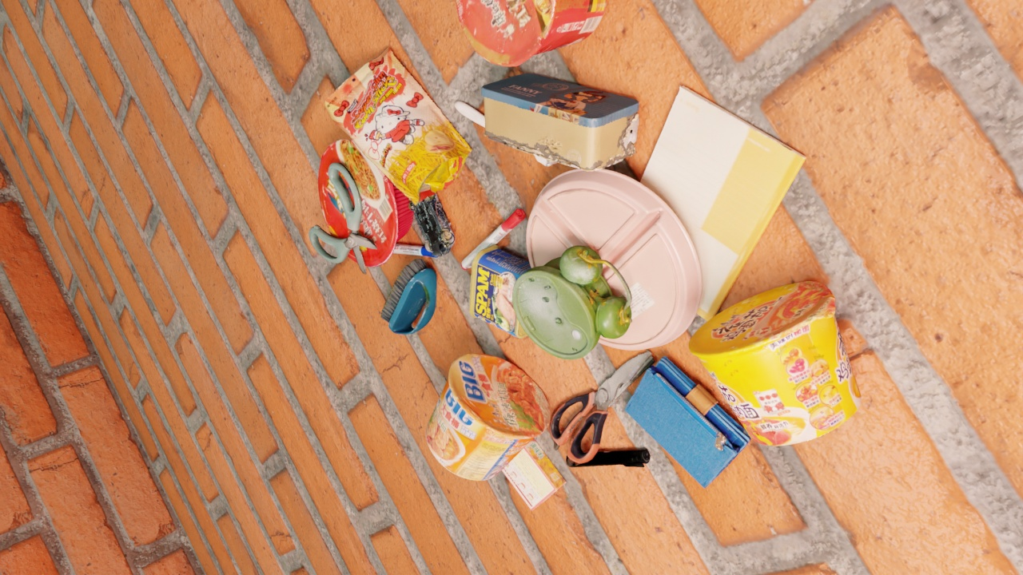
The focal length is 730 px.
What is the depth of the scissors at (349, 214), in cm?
110.7
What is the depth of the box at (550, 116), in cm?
80.7
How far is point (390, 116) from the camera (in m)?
0.962
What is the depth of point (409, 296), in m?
1.085
